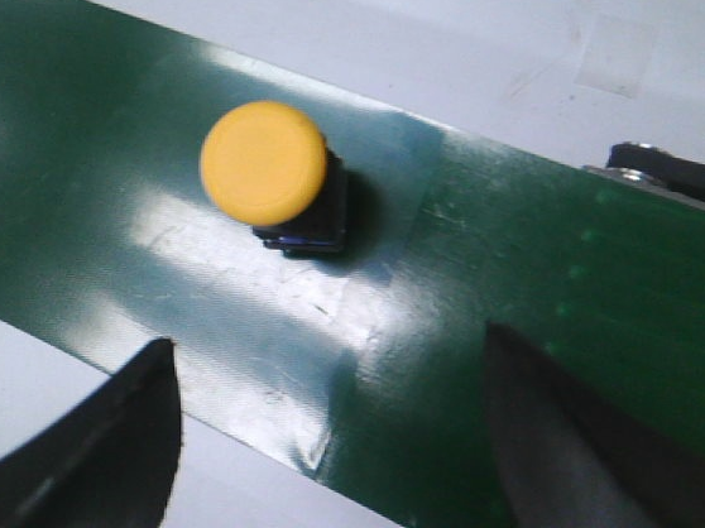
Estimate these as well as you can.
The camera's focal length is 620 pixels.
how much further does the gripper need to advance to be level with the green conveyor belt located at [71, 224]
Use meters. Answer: Around 0.154 meters
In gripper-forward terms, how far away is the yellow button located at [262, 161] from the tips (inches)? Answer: Around 2.4 inches
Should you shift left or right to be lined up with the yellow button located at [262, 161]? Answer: Left
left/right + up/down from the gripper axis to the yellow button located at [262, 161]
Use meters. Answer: Left 0.020 meters; up 0.025 meters
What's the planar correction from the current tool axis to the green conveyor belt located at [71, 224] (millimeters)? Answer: Left 115 millimeters; down 31 millimeters
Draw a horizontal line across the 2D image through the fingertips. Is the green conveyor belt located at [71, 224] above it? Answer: Yes
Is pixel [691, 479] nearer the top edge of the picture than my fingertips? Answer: No
